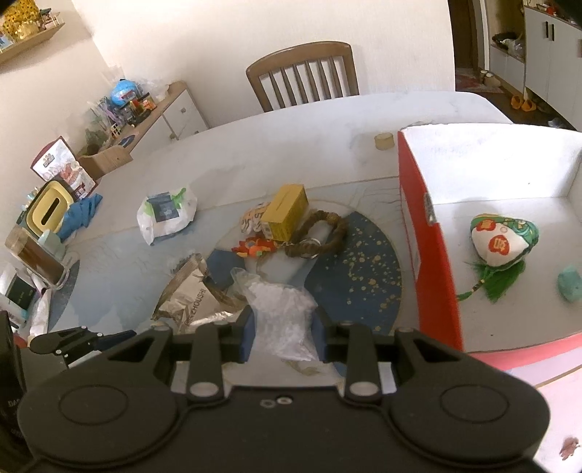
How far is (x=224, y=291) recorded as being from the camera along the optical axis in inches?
12.38

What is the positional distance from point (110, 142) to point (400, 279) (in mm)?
1127

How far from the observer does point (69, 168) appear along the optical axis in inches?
24.47

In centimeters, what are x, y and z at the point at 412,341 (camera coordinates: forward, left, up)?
(8.1, -4.3, -3.1)

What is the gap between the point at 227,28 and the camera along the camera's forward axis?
0.869m

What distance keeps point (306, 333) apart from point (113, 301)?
377 millimetres

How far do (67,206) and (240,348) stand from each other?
87.7cm

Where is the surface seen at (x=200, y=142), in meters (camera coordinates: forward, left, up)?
(0.600, 0.207, 0.260)

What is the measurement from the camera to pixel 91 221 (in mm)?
586

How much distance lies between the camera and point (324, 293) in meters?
0.275

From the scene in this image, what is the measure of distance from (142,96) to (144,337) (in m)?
1.306

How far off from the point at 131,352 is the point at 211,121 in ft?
4.665

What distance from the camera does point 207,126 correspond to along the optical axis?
1.276 meters

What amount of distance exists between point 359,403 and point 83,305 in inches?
20.72

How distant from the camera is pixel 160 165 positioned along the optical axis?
60.5 centimetres

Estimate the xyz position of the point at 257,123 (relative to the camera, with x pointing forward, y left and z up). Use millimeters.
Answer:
(557, 64, 279)

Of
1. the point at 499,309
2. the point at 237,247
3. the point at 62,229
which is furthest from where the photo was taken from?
the point at 62,229

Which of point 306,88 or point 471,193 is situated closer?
point 471,193

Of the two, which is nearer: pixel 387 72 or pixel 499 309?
pixel 499 309

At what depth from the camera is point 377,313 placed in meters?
0.245

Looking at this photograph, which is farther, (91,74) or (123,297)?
(91,74)

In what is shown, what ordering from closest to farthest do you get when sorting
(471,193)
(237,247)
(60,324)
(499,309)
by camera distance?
(499,309) → (471,193) → (237,247) → (60,324)

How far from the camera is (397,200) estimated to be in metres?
0.318
